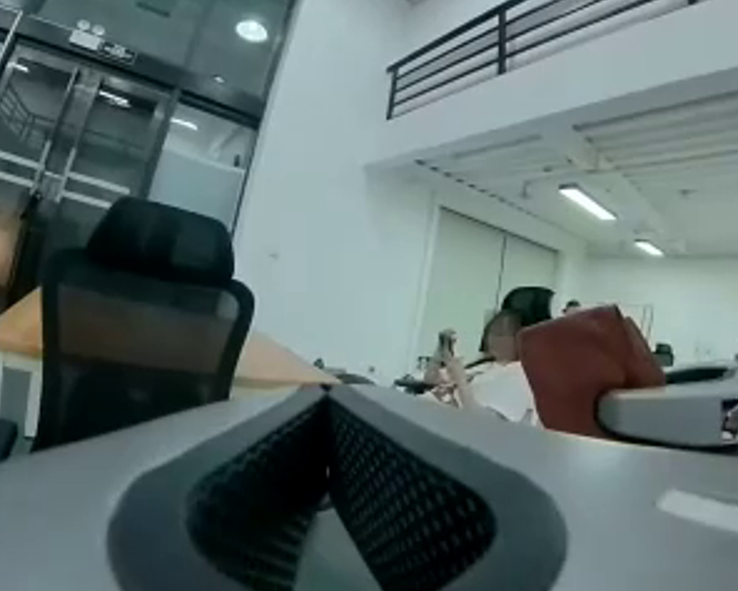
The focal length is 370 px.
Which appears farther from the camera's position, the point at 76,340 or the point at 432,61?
the point at 432,61

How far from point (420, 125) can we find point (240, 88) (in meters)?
1.839

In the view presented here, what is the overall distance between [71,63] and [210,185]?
175.4 centimetres

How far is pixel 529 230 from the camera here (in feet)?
18.875

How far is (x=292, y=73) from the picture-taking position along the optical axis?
3297 mm

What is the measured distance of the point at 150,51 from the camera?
2698 millimetres

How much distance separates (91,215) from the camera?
2.684 m

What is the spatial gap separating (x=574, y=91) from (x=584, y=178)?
1.862 m

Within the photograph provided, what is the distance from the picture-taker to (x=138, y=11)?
2.535m

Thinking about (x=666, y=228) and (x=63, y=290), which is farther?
(x=666, y=228)

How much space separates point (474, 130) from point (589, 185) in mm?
1806

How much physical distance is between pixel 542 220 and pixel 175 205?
212.73 inches

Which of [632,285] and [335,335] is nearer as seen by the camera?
[335,335]

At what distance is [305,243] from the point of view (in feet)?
11.848

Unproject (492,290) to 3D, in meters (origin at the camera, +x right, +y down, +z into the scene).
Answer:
(1.765, -0.036, 5.411)

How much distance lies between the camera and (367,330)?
4.140 m

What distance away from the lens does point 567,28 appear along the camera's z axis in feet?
7.173

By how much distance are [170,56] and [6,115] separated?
64.47 inches

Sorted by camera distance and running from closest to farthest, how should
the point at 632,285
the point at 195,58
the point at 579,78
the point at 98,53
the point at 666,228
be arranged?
the point at 579,78 < the point at 98,53 < the point at 195,58 < the point at 666,228 < the point at 632,285

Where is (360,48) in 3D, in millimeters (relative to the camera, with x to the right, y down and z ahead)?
(-46, -2761, 3660)

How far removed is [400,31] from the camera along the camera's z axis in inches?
154.60

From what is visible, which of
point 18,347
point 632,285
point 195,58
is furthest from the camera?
point 632,285

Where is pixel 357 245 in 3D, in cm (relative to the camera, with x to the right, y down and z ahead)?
(-11.4, -51.7, 394.7)
